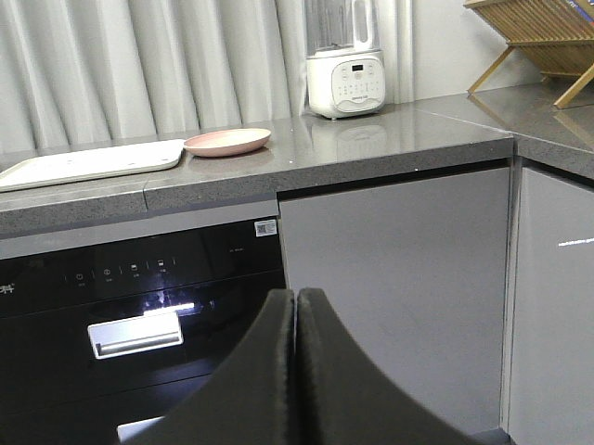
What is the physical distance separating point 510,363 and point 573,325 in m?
0.272

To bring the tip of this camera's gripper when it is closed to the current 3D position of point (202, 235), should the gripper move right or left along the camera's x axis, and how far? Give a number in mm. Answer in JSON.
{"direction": "left", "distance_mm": 176}

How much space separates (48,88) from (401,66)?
104.0cm

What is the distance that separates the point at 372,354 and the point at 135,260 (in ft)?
1.743

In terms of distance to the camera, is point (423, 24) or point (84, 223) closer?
point (84, 223)

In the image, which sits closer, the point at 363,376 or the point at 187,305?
the point at 363,376

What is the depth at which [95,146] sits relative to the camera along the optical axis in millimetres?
1280

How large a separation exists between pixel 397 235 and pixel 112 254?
0.539 meters

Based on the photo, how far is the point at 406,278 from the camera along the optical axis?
3.122 ft

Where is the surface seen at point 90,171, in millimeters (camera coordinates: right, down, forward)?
(-420, -79, 939)

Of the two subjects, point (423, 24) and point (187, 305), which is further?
point (423, 24)

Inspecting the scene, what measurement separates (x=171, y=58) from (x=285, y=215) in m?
0.740

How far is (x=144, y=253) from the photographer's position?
84.8 cm

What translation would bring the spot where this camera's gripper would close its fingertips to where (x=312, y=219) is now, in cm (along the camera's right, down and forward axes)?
(2.8, -1.2, 75.4)

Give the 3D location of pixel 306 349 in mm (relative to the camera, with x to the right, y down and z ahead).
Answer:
(2, 28, 93)

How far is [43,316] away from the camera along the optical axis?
0.853 m

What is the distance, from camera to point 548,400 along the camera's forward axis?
920 mm

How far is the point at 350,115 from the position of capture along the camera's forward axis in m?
1.269

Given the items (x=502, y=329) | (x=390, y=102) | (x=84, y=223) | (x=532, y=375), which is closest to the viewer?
(x=84, y=223)

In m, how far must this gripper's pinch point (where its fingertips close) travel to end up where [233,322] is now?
0.837

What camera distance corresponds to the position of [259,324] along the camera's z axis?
96mm

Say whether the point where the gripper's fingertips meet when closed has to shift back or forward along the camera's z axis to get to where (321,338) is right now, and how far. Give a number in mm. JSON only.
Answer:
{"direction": "back", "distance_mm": 30}

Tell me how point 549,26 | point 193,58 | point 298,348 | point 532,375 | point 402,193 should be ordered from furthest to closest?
point 193,58 > point 549,26 > point 532,375 > point 402,193 > point 298,348

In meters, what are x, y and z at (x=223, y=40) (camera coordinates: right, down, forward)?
(-0.214, -0.491, 1.334)

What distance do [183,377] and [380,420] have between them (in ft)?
3.175

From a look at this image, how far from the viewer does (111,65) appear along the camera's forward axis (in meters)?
1.316

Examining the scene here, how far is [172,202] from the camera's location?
80.8 centimetres
